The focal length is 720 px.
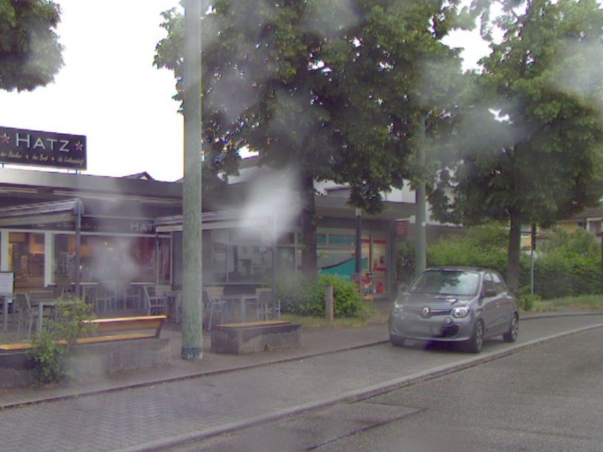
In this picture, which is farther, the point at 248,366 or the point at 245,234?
the point at 245,234

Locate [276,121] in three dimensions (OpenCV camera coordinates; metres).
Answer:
(-0.73, -2.72, 19.82)

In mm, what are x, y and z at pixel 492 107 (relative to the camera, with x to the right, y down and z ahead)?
(5936, -3659, 25165)

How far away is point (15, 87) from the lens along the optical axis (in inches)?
497

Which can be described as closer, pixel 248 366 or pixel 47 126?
pixel 248 366

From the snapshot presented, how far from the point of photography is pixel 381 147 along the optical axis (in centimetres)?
2104

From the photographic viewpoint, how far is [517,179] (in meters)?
26.1

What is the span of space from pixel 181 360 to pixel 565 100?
17934mm

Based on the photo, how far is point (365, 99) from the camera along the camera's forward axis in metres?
19.0

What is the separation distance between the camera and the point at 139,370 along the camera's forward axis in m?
9.73

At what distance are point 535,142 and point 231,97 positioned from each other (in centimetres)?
1074

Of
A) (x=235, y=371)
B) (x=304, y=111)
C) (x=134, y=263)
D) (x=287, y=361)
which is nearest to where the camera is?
(x=235, y=371)

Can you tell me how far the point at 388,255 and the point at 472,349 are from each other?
17.7 m

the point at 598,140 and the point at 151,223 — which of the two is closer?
the point at 151,223

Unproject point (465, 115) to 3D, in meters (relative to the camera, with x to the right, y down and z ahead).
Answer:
(5.10, -3.41, 25.10)

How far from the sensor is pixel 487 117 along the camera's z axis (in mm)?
24897

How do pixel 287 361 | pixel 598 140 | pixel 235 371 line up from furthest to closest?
1. pixel 598 140
2. pixel 287 361
3. pixel 235 371

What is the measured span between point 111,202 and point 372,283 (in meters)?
12.7

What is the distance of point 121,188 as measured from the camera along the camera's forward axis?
21330 millimetres

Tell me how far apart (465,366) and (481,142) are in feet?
51.7

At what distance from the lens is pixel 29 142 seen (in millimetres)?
19381

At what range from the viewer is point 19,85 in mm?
12668

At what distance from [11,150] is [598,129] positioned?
2097cm
